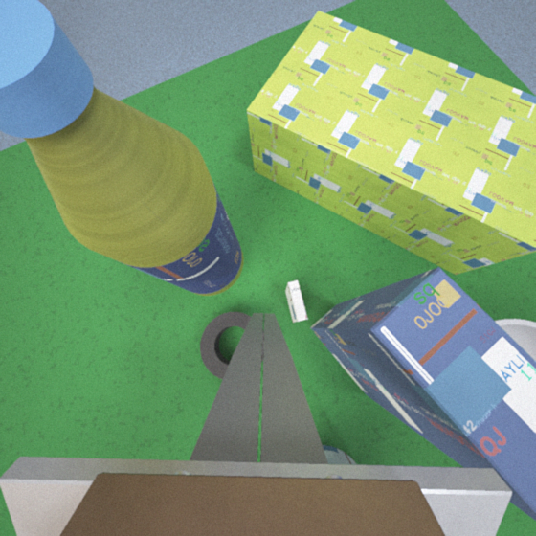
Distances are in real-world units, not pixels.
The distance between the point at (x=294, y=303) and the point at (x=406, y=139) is 0.146 meters.
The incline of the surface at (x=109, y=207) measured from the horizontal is 62 degrees.
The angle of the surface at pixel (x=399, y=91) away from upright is 90 degrees.
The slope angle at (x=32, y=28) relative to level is 0 degrees.
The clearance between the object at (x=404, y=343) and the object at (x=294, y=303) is 0.011 meters.
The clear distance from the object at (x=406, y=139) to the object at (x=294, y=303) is 0.091 meters.
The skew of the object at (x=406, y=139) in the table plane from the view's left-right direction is 31 degrees.
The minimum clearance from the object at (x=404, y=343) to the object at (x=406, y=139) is 0.082 meters.
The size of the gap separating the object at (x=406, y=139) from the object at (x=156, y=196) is 0.074 meters.
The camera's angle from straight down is 13 degrees.
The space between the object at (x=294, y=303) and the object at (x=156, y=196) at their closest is 0.047 meters.
